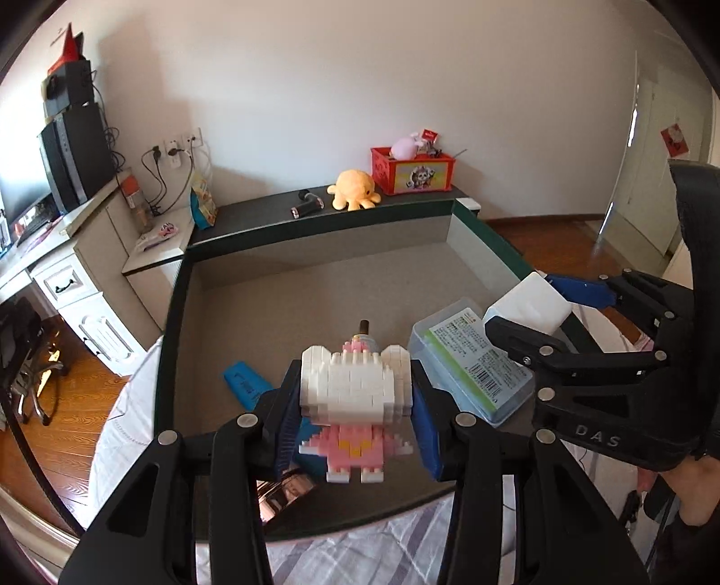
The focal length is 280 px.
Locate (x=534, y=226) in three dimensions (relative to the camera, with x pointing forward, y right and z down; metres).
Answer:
(1.783, 1.413, -0.547)

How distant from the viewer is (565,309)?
5.13 inches

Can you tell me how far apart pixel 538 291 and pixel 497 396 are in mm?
69

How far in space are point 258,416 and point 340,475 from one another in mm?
37

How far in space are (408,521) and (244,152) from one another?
1.254m

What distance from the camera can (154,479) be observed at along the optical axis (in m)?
0.048

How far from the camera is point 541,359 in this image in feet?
0.339

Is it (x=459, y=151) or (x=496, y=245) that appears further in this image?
(x=459, y=151)

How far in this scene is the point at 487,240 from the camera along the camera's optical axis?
0.771ft

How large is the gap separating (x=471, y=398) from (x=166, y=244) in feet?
3.474

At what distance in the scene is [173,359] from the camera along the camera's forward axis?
0.158m

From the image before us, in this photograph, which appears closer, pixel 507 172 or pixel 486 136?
pixel 486 136

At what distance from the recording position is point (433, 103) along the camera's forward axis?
105.5 cm

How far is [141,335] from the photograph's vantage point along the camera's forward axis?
2.814 feet

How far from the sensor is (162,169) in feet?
2.912

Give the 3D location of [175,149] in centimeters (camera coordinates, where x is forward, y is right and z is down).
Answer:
(85.7, -74.2, -61.0)

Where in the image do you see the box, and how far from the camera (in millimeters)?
(315, 225), 251 millimeters

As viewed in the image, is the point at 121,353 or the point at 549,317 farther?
the point at 121,353
